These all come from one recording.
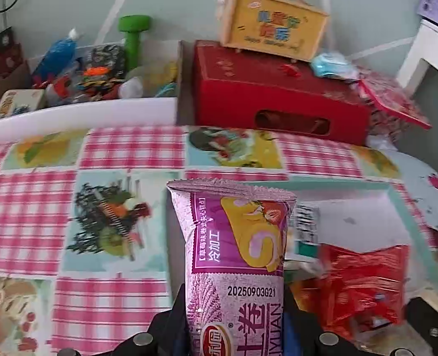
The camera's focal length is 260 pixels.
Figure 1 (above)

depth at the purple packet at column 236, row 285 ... 8.6 cm
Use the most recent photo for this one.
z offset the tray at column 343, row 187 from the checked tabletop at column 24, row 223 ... 7.2 cm
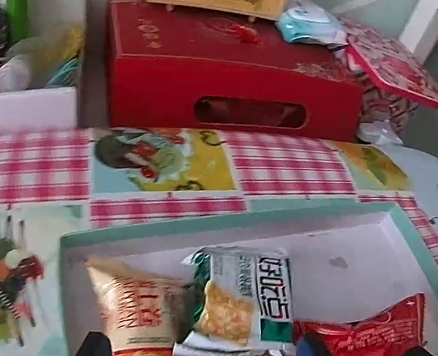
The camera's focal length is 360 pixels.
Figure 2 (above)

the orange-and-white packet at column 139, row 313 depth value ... 16.9 cm
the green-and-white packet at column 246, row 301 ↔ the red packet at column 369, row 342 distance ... 7.6 cm
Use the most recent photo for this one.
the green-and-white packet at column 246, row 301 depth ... 17.4 cm
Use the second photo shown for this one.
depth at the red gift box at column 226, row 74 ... 39.7 cm
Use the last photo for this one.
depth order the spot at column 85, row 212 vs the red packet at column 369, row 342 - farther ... The spot at column 85, row 212
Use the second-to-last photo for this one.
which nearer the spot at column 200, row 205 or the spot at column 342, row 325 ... The spot at column 200, row 205
